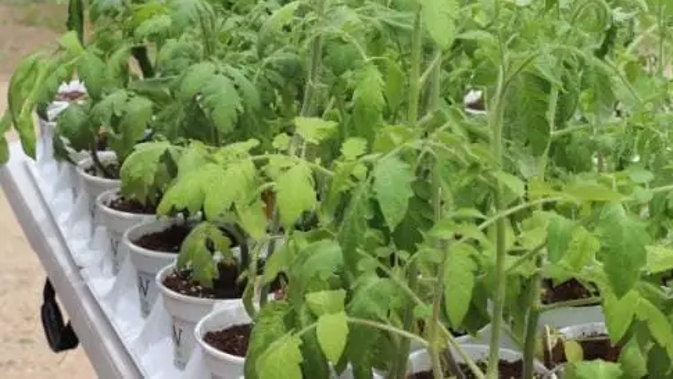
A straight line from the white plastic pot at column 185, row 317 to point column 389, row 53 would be 0.34 m long.
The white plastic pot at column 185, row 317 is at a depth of 1.70 m.
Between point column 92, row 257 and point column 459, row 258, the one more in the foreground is point column 459, row 258.
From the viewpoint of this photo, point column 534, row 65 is 1.39 m away.
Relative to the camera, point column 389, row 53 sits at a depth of 1.52 m.
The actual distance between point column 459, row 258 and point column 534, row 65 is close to 0.15 m.
